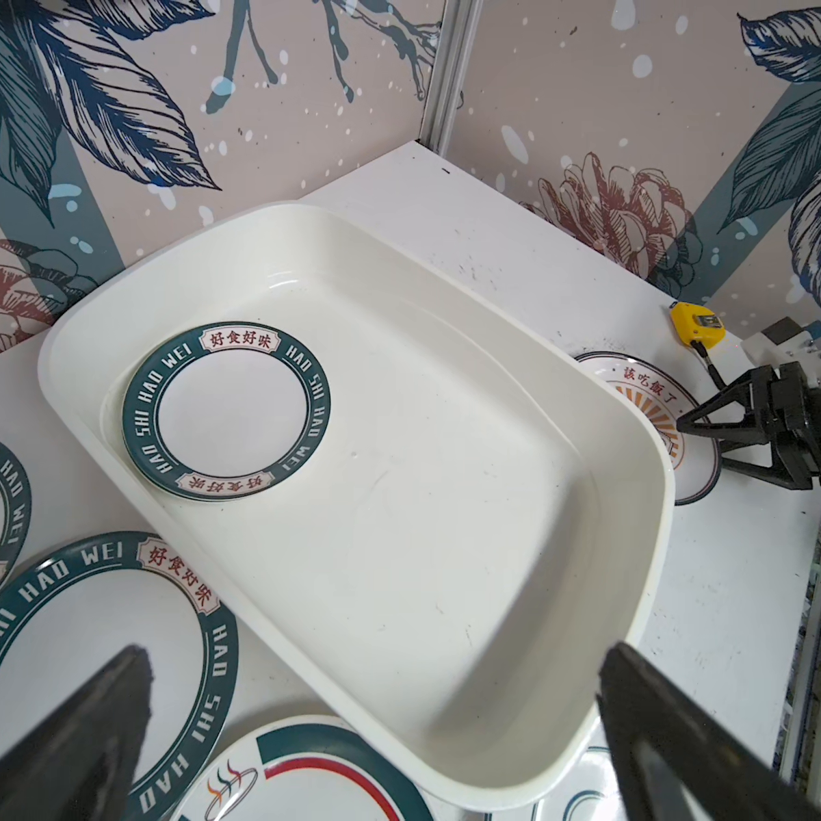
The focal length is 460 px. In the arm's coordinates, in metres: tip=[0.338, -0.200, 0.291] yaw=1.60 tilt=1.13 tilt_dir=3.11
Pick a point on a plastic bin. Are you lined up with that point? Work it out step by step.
Plastic bin: pixel (432, 567)
Spot straight below the gripper: (324, 746)
Offset right in the picture ≈ 0.082 m
Offset up in the picture ≈ 0.116 m
Picture right, in the arm's axes = (cos(yaw), sin(yaw)) = (cos(1.60), sin(1.60)) = (-0.029, 1.000)
Picture up, in the arm's axes = (-sin(yaw), cos(yaw)) = (-1.000, -0.029)
Move = offset right · picture right + offset up · picture up = 0.082 · (-0.029, 1.000) + 0.116 · (-1.000, -0.029) = (-0.118, 0.079) m
Goal = tip + move = (0.338, -0.200) + (-0.118, 0.079) = (0.220, -0.121) m
Length of the move = √((-0.118)² + 0.079²) = 0.142 m
Lined up (within 0.02 m)? 0.142 ≥ 0.02, so no
